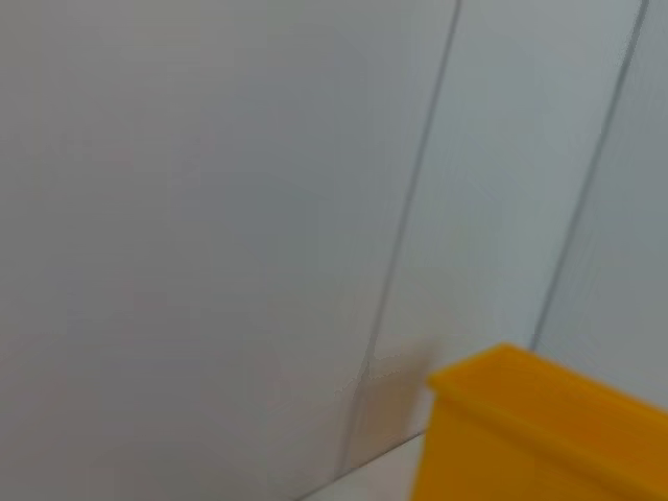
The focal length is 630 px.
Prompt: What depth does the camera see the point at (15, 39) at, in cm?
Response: 22.2 cm

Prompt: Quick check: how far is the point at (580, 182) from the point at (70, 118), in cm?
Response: 66.4 cm

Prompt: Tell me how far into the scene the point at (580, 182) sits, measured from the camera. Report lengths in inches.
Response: 30.4 in

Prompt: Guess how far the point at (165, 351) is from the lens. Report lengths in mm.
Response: 331 mm

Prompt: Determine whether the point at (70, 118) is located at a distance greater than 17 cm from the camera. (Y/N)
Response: Y

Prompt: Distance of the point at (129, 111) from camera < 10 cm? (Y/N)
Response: N

